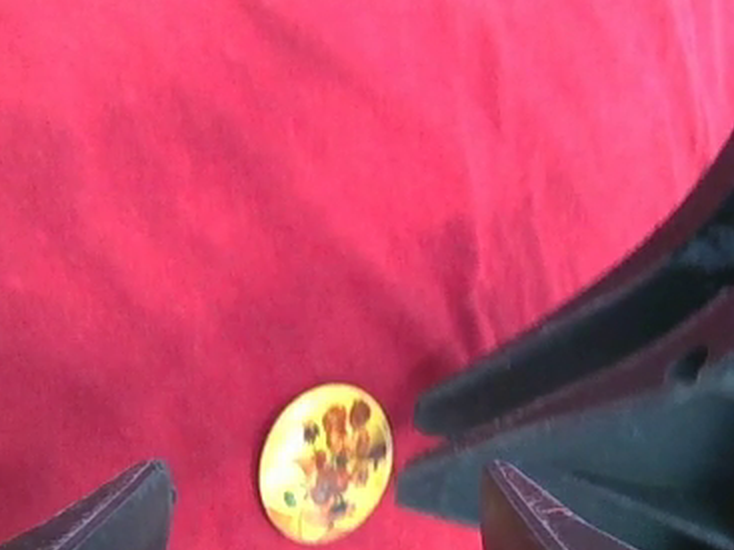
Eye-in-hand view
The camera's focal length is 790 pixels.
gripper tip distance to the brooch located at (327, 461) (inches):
2.7
